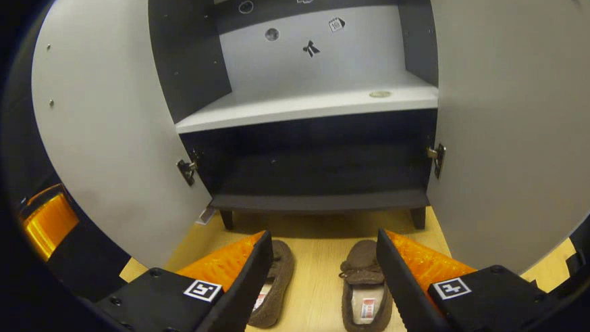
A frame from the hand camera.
[request] Straight-line distance, the open shoe cabinet at pixel x=323, y=99 to point x=385, y=184? Reply in plain English.
[reply] The straight-line distance between the open shoe cabinet at pixel x=323, y=99 and point x=385, y=184 is 22.3 cm.
[request] I want to know how far point x=403, y=55 is from point x=448, y=193. Reply in plain English.
[reply] From point x=403, y=55 to point x=448, y=193 it is 40.3 cm.
[request] What's the z-distance of point x=241, y=96 from the camera? Reply in plain English.
[reply] In camera coordinates, point x=241, y=96 has a depth of 47.3 cm.
[request] Quick one: depth of point x=403, y=55? Reply in plain English.
[reply] The camera is separated from point x=403, y=55 by 42.1 cm.
[request] How far does point x=294, y=7 sit from point x=241, y=96? Reply in plain English.
[reply] Going straight from point x=241, y=96 to point x=294, y=7 covers 29.5 cm.
[request] Estimate the real-world distance between point x=412, y=21 and point x=185, y=99. Reply in plain English.
[reply] The actual distance between point x=412, y=21 and point x=185, y=99 is close to 50.2 cm.
